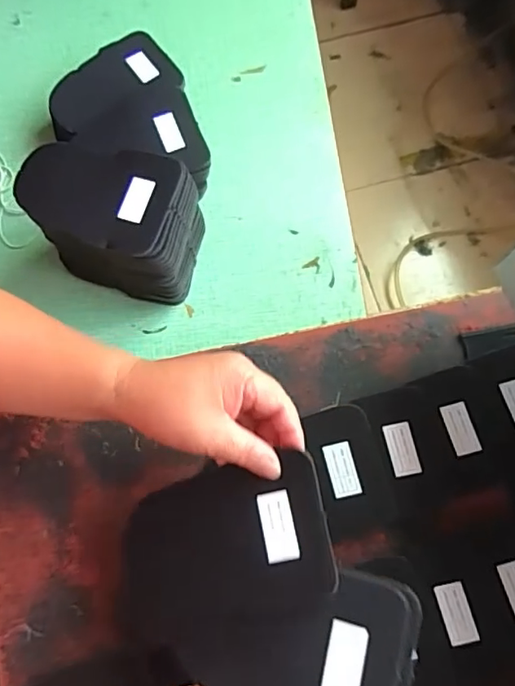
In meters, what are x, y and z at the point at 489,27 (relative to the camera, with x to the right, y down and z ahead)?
(0.629, -0.866, 1.506)

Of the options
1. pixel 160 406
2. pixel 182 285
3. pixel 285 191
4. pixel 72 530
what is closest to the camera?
pixel 160 406

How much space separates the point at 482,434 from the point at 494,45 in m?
1.45

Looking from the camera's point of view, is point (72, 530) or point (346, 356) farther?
point (346, 356)

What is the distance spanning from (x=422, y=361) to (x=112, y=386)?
0.27m

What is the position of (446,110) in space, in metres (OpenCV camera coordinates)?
(0.521, -0.648, 1.522)

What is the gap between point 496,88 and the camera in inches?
58.94

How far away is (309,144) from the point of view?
0.62m

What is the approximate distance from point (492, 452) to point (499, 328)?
0.356 feet

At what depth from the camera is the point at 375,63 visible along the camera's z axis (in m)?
1.54

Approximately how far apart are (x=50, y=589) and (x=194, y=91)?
1.805 ft

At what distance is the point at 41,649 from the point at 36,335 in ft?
0.80

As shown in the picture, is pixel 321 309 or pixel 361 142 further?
pixel 361 142

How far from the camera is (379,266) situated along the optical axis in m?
1.40

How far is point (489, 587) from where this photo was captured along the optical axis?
414 mm

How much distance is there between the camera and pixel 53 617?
1.330 feet

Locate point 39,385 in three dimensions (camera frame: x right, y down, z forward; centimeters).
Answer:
(-15.1, 2.9, 36.0)

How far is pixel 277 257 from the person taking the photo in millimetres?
583

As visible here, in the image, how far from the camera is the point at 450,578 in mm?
412

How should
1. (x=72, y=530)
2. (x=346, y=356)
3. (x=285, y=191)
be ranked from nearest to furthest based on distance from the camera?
(x=72, y=530)
(x=346, y=356)
(x=285, y=191)

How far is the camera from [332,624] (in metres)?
0.34

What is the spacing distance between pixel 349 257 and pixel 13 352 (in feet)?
1.20
